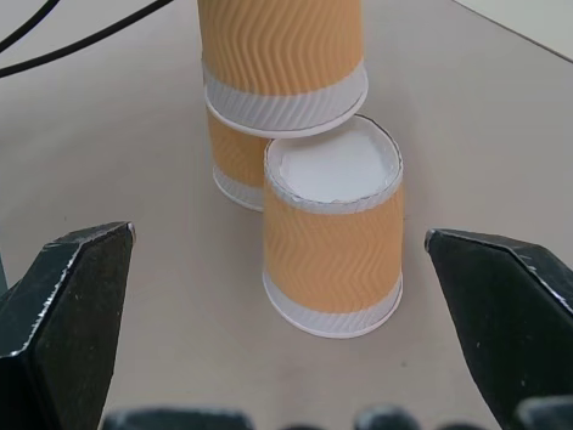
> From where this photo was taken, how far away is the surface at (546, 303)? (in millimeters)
~70 millimeters
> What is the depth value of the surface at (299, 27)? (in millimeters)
~165 millimeters
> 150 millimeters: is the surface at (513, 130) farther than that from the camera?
yes
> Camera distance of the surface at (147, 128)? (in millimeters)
~334 millimeters
